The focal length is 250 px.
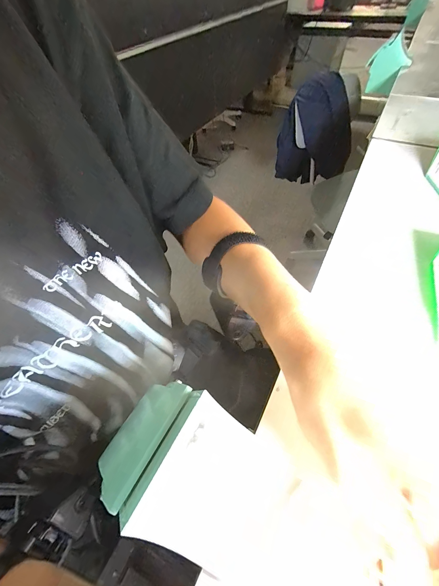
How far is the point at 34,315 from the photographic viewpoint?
0.22 metres

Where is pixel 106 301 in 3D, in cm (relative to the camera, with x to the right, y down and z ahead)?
(-10.8, 0.8, 24.3)

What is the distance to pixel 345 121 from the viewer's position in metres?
0.98

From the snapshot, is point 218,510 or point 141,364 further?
point 141,364

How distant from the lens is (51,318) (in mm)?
230

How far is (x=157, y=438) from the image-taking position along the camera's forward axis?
159 millimetres

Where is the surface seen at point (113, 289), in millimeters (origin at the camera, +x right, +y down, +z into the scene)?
(-100, -4, 240)

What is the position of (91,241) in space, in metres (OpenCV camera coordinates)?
(-0.103, -0.042, 0.204)

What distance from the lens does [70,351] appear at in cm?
25.5

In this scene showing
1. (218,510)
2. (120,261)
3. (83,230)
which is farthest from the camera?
(120,261)

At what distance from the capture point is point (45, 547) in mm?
195

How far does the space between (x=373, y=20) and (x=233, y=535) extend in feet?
9.12

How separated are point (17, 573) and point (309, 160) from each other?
128.9 centimetres

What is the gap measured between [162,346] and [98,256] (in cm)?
12.8

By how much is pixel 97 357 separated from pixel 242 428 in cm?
17.9

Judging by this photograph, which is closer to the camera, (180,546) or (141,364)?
(180,546)

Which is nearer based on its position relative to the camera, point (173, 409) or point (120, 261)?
point (173, 409)

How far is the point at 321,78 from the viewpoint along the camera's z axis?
0.94 metres

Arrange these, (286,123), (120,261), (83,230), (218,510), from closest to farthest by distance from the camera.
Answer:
(218,510)
(83,230)
(120,261)
(286,123)

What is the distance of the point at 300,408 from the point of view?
13.6cm

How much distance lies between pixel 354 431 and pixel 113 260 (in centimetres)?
21.1

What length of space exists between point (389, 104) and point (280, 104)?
7.250 ft

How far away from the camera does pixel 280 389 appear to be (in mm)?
223
